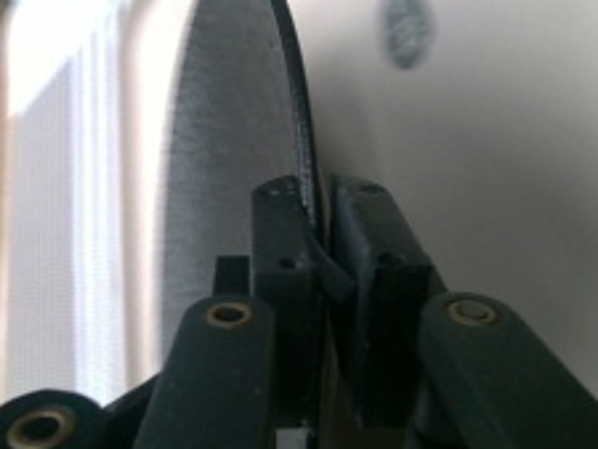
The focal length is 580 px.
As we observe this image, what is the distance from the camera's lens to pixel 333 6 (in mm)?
224

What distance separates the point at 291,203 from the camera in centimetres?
11.2

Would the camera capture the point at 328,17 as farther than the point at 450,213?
Yes

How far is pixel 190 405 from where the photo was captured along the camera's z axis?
6.0 cm

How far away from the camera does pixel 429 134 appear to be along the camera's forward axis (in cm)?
18.7

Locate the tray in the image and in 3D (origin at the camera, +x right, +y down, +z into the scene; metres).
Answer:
(554, 166), at (0.067, -0.016, 0.158)

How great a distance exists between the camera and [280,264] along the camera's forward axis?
8.7cm

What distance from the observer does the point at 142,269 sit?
299 mm

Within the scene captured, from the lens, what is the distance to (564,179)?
0.156 meters

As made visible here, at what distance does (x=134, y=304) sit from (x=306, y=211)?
8.40 inches

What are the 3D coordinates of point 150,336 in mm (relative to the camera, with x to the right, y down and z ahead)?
(-76, 57, 288)

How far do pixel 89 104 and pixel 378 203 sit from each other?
338 millimetres

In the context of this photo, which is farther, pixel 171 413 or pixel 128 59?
pixel 128 59

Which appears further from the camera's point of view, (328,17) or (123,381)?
(123,381)

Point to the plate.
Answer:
(224, 139)

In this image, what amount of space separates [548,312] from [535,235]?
21 millimetres

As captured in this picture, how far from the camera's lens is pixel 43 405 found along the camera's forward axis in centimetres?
6.3

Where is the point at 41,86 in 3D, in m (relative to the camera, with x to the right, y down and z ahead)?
(-0.216, -0.116, 0.466)

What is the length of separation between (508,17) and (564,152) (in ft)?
0.147
